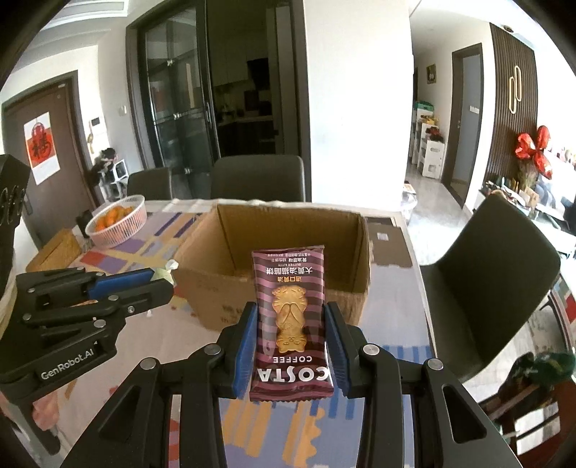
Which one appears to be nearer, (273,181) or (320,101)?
(273,181)

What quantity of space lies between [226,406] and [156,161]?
212.5 centimetres

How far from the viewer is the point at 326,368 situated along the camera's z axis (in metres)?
0.099

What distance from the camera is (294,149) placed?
142.8 centimetres

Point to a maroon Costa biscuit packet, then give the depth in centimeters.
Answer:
(291,324), 11.0 centimeters

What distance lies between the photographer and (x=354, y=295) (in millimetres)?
190

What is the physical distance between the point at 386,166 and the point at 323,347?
4.402 ft

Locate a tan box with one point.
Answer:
[54,250]

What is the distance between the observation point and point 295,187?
2.439 ft

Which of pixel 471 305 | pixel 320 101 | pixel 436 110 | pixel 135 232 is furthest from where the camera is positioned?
pixel 436 110

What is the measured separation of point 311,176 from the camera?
136.1 centimetres

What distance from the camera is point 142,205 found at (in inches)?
24.14

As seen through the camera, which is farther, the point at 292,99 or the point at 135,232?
the point at 292,99

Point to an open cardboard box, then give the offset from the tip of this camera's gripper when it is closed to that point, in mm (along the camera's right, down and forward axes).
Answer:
[231, 295], offset (-67, 16, 106)

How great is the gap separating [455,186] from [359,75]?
2628 mm

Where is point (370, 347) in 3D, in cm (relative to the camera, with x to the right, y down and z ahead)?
(3.1, 3.8, 7.6)

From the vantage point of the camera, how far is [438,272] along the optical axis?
67.7cm

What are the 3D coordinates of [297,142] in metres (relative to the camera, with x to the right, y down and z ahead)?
(0.039, -0.703, 1.368)

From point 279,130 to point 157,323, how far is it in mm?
1518

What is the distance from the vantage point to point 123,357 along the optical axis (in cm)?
27.1
